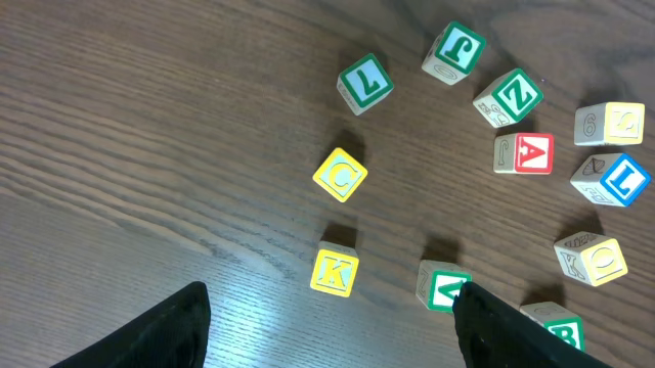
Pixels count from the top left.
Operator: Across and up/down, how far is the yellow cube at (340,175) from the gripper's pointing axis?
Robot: right by 0.8 centimeters; down by 2.8 centimeters
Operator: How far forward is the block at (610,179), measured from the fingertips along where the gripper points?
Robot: roughly 15.4 centimeters
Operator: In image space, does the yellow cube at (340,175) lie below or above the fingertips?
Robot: above
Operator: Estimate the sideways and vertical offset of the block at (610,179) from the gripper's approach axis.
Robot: right by 21.1 centimeters; down by 3.3 centimeters
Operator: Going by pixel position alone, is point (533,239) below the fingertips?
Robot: no
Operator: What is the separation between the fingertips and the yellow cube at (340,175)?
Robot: roughly 15.1 centimeters
